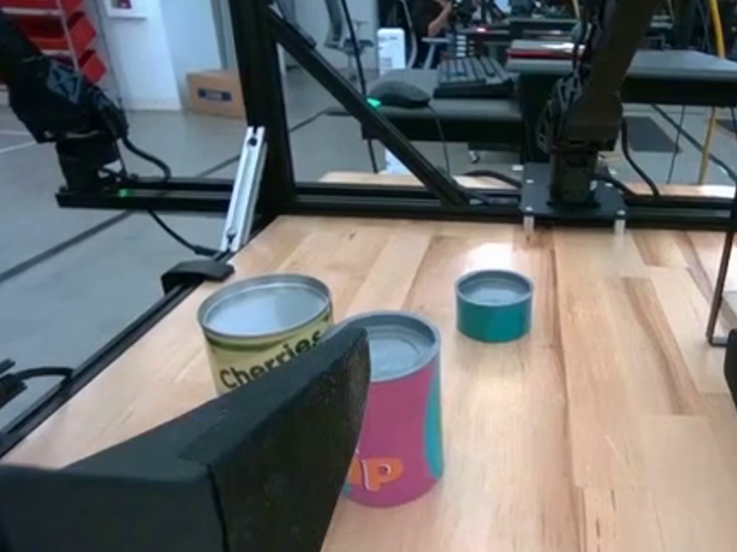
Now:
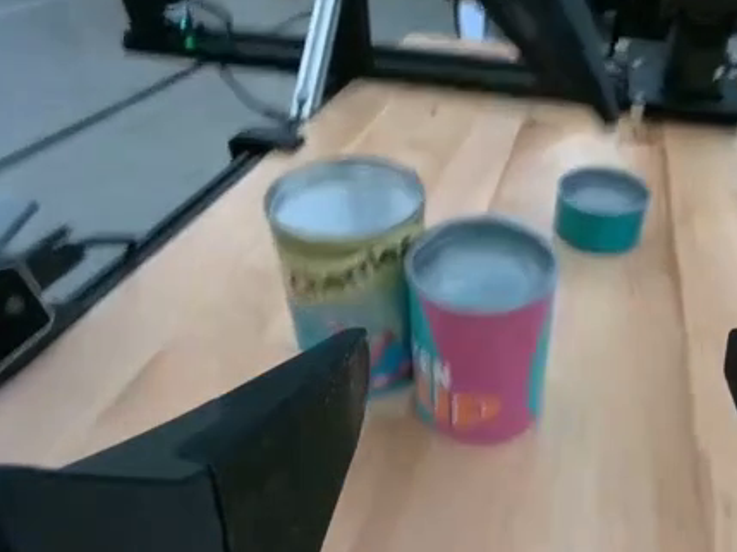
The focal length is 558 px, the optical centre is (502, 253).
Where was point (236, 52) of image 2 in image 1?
[167, 198]
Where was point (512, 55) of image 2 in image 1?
[421, 184]
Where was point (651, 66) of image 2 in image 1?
[541, 184]
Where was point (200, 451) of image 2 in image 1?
on the gripper
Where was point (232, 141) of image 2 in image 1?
[165, 276]
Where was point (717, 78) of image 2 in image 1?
[592, 190]
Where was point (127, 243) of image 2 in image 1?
[63, 374]
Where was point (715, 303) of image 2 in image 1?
[592, 371]
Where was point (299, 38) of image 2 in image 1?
[228, 182]
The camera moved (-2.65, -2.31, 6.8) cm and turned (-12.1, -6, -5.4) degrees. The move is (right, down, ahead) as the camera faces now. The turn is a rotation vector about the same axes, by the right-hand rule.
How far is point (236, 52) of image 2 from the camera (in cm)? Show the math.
In image 1: (167, 198)
Lens distortion: small
Without the rotation = (167, 198) rotated by (12.1, 6, 5.4) degrees = (240, 52)
Disparity in x = 240 - 236 = 4 px, too small to triangulate
Depth by eye: about 62.2 cm
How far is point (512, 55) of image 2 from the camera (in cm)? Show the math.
In image 1: (421, 184)
Lens distortion: small
Without the rotation = (421, 184) rotated by (12.1, 6, 5.4) degrees = (490, 56)
Disparity in x = 490 - 512 = -22 px
Pixels from centre = 490 - 502 = -12 px
Depth = (focal length * move right - pixels from centre * move ahead) / disparity = (558 * (-2.65) - (-12) * 6.8) / (-22) = (-1478.7 - (-81.6)) / (-22) = -1397.1 / (-22) = 63.5 cm
